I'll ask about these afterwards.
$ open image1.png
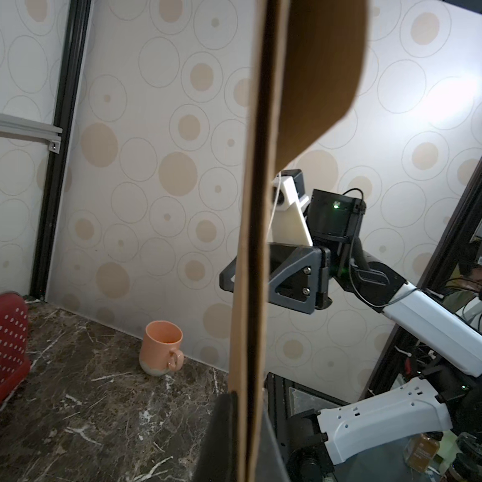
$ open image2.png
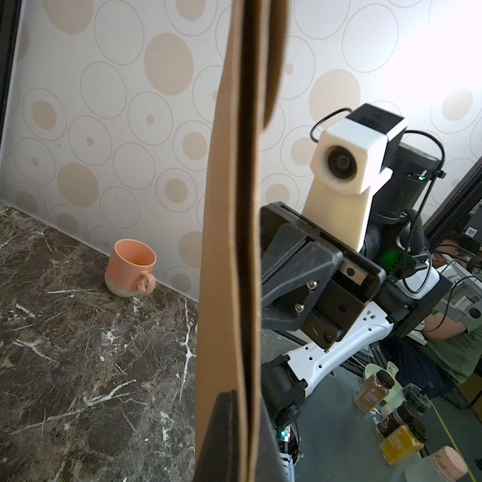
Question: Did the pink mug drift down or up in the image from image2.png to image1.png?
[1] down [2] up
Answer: 1

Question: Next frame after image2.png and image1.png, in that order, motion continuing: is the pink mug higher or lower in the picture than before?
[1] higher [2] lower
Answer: 2

